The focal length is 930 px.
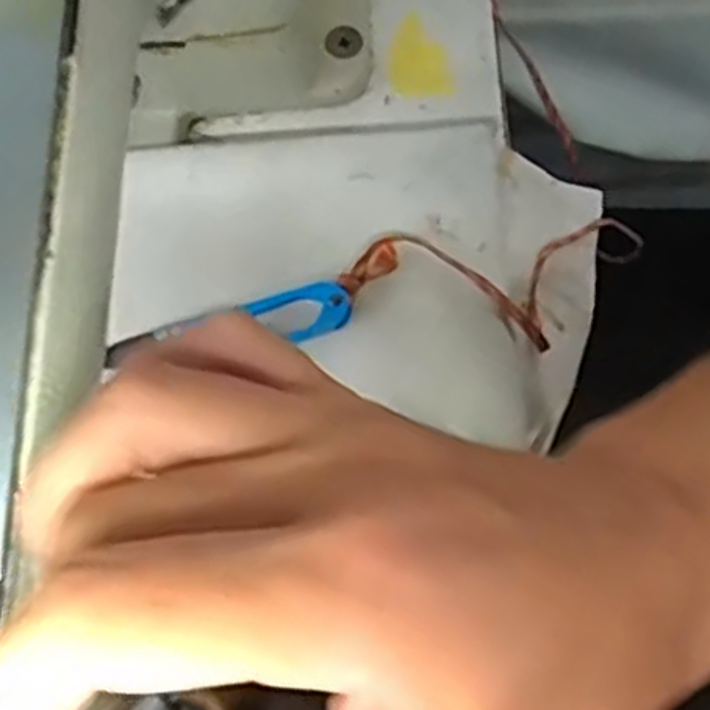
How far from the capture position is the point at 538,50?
2.076 feet

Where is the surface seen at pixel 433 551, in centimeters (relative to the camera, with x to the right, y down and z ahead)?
(1.4, 3.2, 16.1)

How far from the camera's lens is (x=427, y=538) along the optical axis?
16.1 cm

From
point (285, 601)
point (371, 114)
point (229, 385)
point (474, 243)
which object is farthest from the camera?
point (371, 114)

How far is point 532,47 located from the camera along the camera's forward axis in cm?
63.0

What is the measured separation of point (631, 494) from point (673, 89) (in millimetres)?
580

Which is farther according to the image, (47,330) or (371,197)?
(371,197)

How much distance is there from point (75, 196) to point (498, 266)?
16.9 cm

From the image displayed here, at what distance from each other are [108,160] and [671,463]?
15.7 centimetres

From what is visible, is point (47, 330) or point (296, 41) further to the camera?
point (296, 41)

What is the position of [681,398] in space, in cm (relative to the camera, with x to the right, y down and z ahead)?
(8.3, 1.1, 23.2)

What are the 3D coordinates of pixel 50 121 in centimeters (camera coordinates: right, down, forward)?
(-7.0, -5.5, 22.1)

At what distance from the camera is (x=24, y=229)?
0.216m

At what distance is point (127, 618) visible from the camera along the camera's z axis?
154 mm

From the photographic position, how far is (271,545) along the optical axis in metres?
0.158

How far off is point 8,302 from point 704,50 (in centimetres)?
57.2

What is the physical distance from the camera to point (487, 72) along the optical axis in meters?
0.380

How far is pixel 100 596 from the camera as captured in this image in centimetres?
15.5

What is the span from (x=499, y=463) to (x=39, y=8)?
15.1 cm

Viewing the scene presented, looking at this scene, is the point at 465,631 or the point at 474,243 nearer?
the point at 465,631

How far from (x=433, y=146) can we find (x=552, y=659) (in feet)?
0.743

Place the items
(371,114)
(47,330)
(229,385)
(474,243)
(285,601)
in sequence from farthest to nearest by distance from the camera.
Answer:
(371,114) > (474,243) > (47,330) > (229,385) > (285,601)

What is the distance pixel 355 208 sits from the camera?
1.133ft
